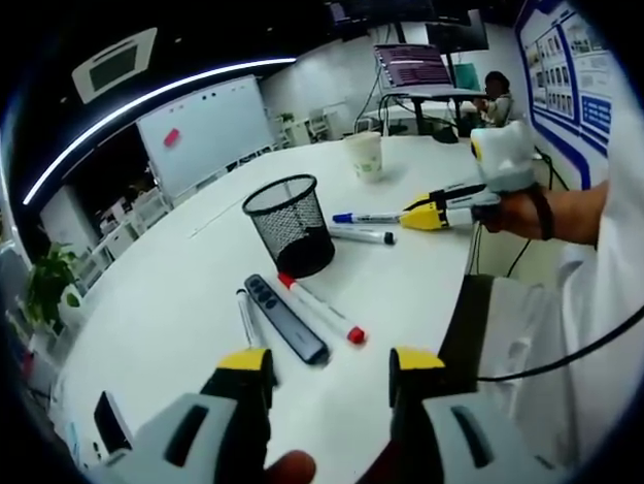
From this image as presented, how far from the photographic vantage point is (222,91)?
42.81 inches

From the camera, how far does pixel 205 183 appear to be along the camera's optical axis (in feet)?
4.10

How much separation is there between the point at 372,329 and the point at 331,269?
0.315 ft

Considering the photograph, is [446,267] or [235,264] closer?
[446,267]

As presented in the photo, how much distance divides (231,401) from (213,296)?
0.847ft

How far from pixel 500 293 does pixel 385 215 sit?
0.25 m

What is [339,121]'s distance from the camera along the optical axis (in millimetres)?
4595

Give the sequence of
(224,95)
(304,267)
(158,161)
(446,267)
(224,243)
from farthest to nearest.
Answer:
(224,95) → (158,161) → (224,243) → (304,267) → (446,267)

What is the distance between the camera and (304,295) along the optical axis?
0.709 feet

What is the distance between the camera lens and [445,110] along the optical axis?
1.38 m

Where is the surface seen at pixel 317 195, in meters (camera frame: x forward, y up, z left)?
(0.442, 0.096, 0.009)

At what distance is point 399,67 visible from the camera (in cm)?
61.8

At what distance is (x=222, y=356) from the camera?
19.2cm

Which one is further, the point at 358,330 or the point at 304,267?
the point at 304,267

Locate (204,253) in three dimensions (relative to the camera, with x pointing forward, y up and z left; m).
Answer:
(0.398, -0.022, 0.241)

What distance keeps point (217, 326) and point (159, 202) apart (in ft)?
10.75

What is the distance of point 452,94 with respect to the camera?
48.8cm

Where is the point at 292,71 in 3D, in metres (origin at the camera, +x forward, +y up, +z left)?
(4.459, 4.544, 0.850)

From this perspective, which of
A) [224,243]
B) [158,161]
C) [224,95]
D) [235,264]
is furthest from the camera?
[224,95]

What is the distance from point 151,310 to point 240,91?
4.884ft

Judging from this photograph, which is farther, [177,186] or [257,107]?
[257,107]

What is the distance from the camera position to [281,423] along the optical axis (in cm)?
12.5

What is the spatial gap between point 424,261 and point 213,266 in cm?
32.6
